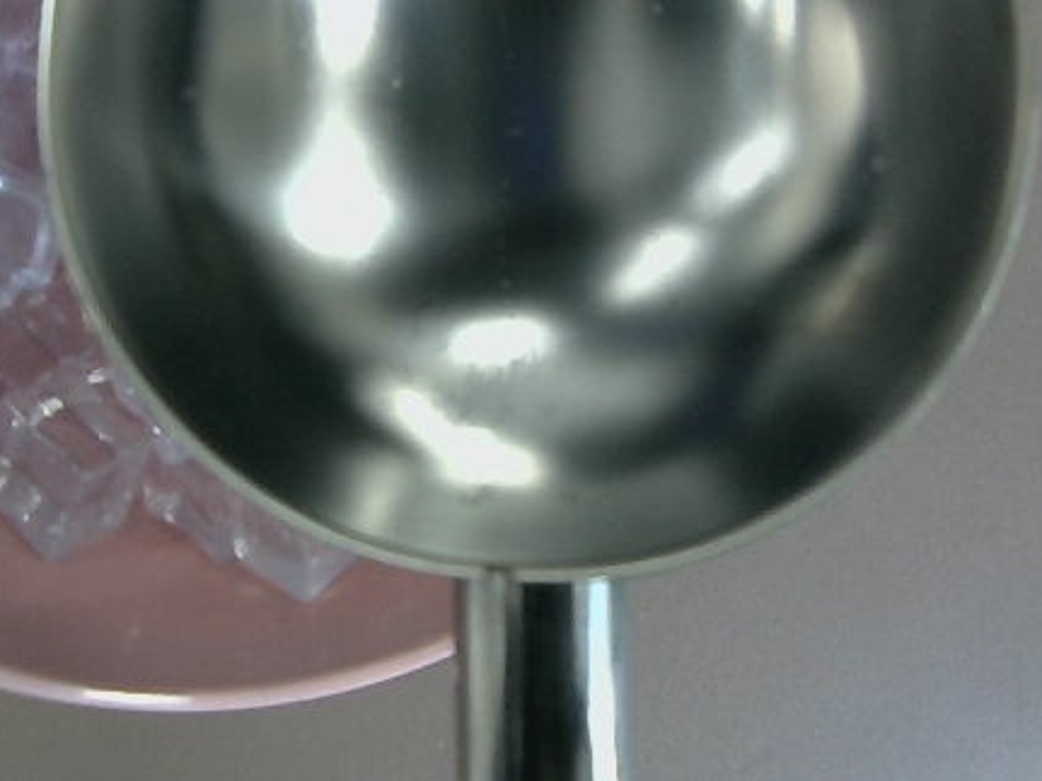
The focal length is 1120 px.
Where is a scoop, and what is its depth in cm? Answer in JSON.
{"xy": [533, 95], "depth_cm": 12.8}
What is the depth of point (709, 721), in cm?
29.8
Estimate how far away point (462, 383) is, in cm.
12.5
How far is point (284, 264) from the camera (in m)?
0.125
